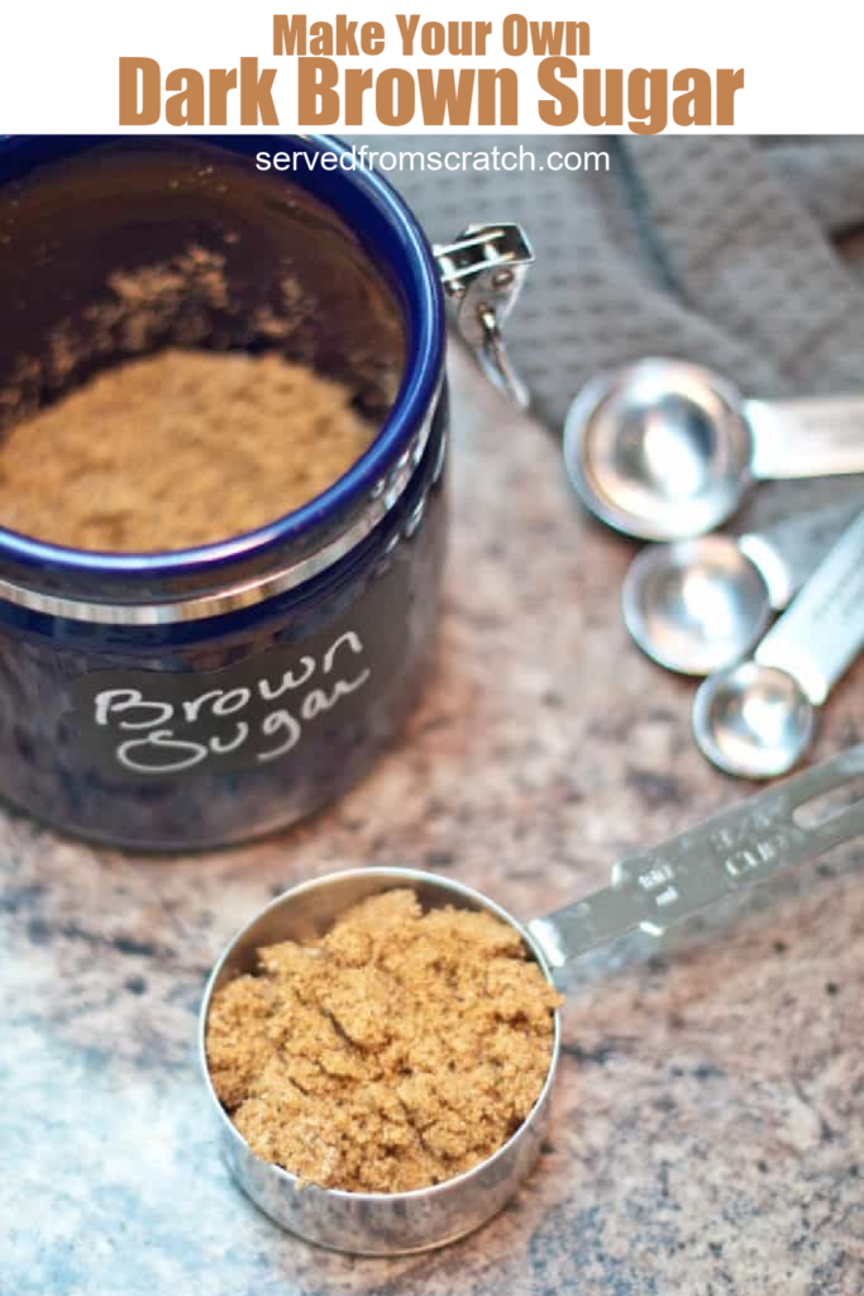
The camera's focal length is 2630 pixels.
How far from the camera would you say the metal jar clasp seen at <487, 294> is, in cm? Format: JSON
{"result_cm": 58.7}
